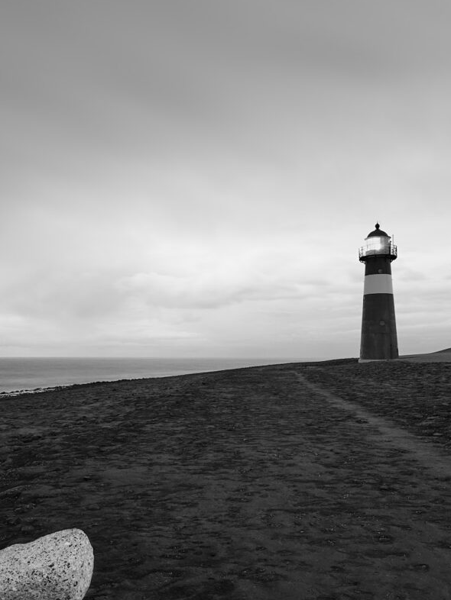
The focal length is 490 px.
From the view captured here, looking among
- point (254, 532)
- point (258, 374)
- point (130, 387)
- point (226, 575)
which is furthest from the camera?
point (258, 374)

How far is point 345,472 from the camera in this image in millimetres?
9191

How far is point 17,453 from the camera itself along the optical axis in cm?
1134

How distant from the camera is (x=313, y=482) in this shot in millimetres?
8643

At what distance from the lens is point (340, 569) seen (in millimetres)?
5442

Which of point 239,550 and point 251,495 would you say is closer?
point 239,550

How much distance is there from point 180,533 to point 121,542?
0.75 meters

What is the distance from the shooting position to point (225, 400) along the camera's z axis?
2279 cm

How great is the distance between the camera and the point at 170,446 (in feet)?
39.7

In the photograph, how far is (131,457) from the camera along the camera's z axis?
10784 millimetres

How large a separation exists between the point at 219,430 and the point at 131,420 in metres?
4.05

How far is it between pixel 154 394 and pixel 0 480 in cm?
1873

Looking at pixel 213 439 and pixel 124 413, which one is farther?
pixel 124 413

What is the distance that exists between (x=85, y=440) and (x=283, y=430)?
5.39 metres

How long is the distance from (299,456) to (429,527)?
4074 mm

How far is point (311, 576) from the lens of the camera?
17.3 ft

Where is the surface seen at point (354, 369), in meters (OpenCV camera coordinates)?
(10.00, 5.43, 39.91)

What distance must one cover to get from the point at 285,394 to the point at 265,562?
19.7m

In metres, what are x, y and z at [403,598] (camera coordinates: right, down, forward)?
(1.60, 2.72, 4.85)

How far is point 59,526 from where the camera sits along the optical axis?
6.60 metres

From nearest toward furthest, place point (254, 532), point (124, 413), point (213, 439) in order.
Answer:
point (254, 532)
point (213, 439)
point (124, 413)

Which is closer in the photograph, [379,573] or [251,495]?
[379,573]

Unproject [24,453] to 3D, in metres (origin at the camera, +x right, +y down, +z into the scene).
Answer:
(-4.66, 3.58, 11.32)
